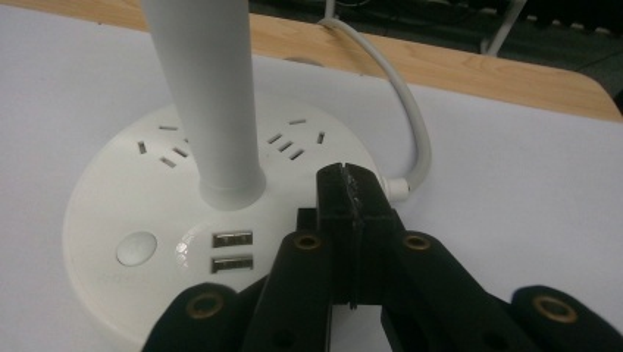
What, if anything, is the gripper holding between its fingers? Nothing visible.
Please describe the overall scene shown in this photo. A white device with a round base and an upright column stands on a pale surface with a wood-coloured edge. The base has socket slots and two USB ports. Black gripper fingers with brass-coloured fasteners extend into view from the bottom of the picture.
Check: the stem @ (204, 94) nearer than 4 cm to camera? No.
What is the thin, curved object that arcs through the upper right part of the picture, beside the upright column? It is a white cable.
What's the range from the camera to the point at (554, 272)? 14.1 cm.
